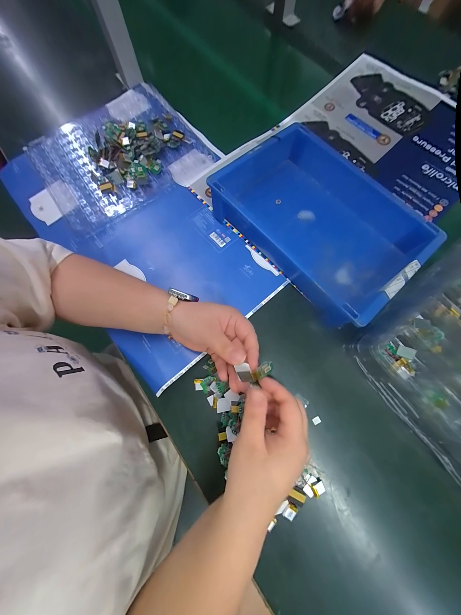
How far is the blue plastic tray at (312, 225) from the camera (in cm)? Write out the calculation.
Opposite edges: (246, 152), (398, 289)
True span ≈ 34.0 cm
Span in the image = √((398 − 246)² + (289 − 152)²) = 205 px
Focal length ≈ 210 px
Depth = focal length × true span / span in the image = 210 × 34.0 / 205 = 34.8 cm
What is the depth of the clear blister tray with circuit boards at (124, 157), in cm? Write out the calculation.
Opposite edges: (49, 195), (184, 119)
True span ≈ 29.7 cm
Span in the image = √((184 − 49)² + (195 − 119)²) = 155 px
Depth = focal length × true span / span in the image = 210 × 29.7 / 155 = 40.2 cm
